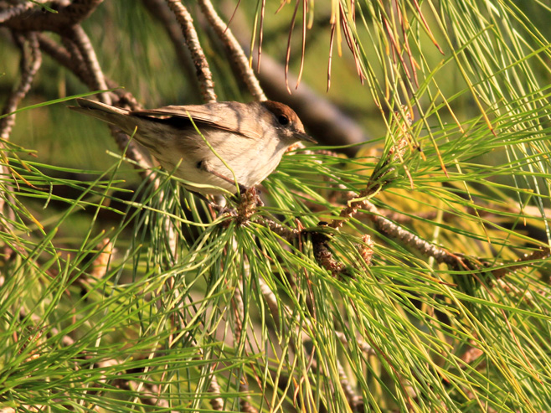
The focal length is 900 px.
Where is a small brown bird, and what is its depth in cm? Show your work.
Position in the image: (215, 141)
Edge pixels: (69, 106), (316, 141)
Size in the image = sqrt((316 - 69)^2 + (141 - 106)^2) = 249 px
Actual size ≈ 13.2 cm
Depth = focal length * actual size / size in the image = 900 * 13.2 / 249 = 47.7 cm
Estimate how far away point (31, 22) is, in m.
0.522
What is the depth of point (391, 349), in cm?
36.0
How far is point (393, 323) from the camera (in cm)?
36.2
